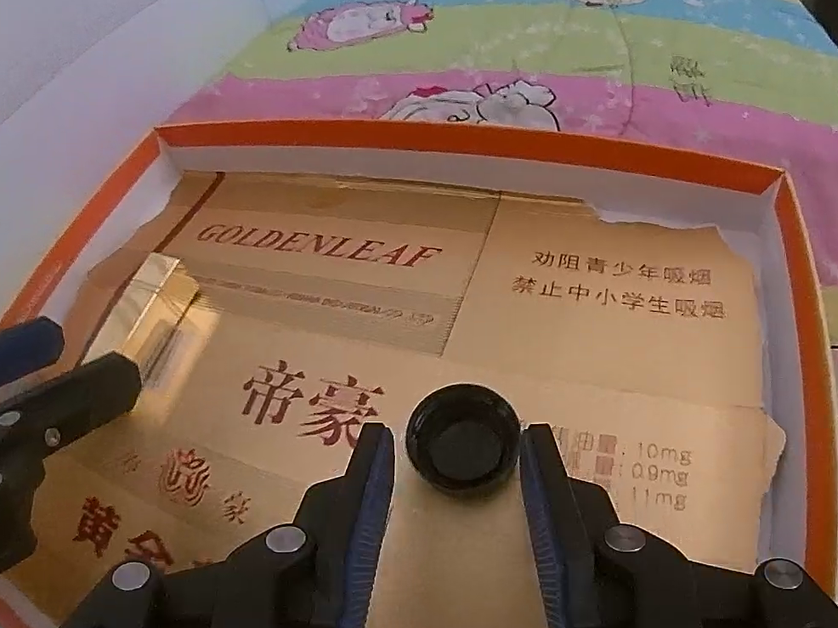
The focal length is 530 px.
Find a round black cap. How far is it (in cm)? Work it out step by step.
Pixel: (462, 443)
Edge pixels: (452, 494), (472, 384)
Apparent span = sqrt((472 - 452)**2 + (494 - 384)**2) = 112 px
Actual span ~ 3.0 cm
Depth = focal length * actual span / apparent span = 530 * 3.0 / 112 = 14.2 cm
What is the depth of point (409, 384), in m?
0.159
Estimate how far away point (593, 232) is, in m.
0.196
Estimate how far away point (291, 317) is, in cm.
18.1
